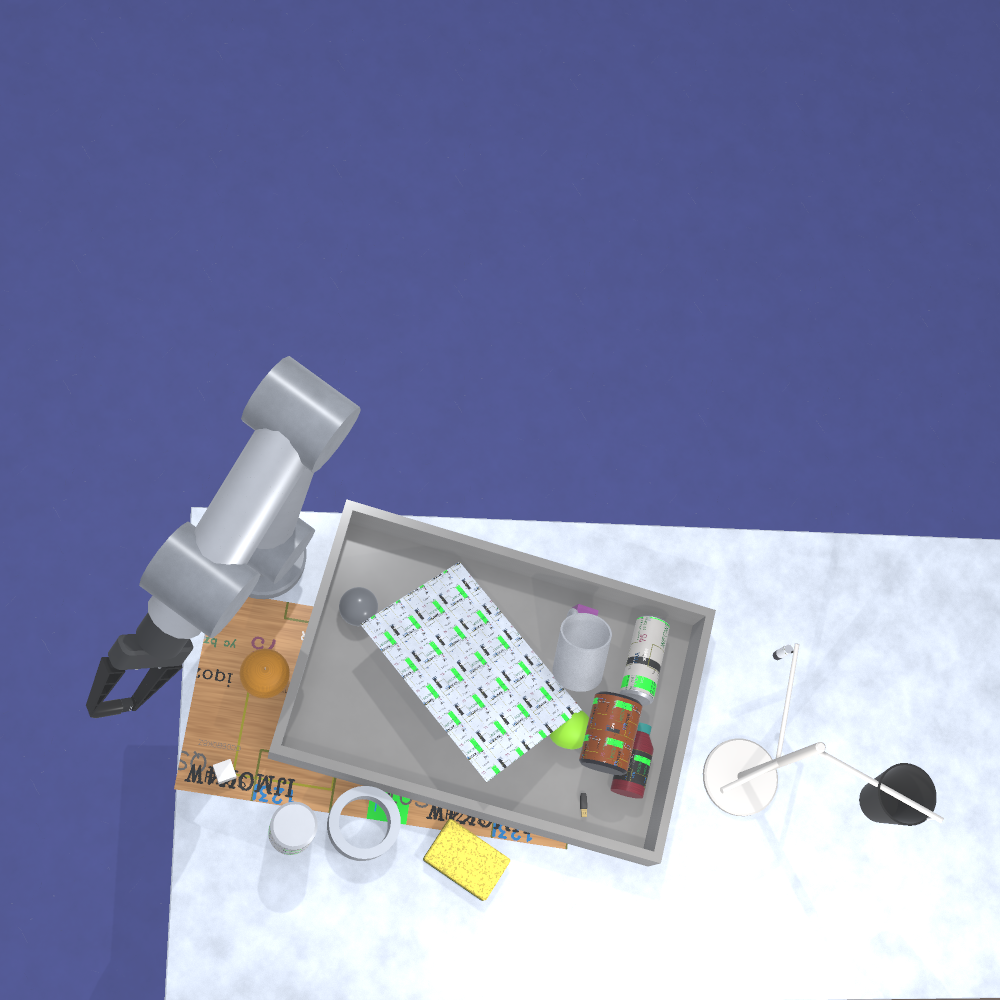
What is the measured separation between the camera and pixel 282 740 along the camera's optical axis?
7.421ft

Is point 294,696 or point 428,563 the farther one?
point 428,563

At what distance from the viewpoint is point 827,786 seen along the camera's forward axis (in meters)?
2.425

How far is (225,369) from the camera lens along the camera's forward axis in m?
3.272

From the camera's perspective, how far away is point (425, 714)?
7.702 ft

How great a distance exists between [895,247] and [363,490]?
55.59 inches

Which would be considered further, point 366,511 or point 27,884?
point 27,884

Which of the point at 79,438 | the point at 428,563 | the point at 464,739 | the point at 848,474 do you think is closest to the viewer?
the point at 464,739

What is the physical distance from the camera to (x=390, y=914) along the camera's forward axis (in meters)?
2.257

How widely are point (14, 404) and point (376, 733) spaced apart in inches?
51.16

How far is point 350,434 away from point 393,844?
119.7cm

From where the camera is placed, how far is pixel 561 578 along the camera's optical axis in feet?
7.883

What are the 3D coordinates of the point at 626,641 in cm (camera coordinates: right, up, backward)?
(20.1, -22.4, -243.5)

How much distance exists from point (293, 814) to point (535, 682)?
1.371ft

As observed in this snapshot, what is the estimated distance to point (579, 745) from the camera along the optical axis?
2325 millimetres

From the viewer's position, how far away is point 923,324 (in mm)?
3591

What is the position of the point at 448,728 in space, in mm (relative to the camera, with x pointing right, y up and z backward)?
(-75, -332, -2229)

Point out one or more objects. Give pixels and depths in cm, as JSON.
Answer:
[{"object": "can", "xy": [610, 733], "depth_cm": 226.9}]
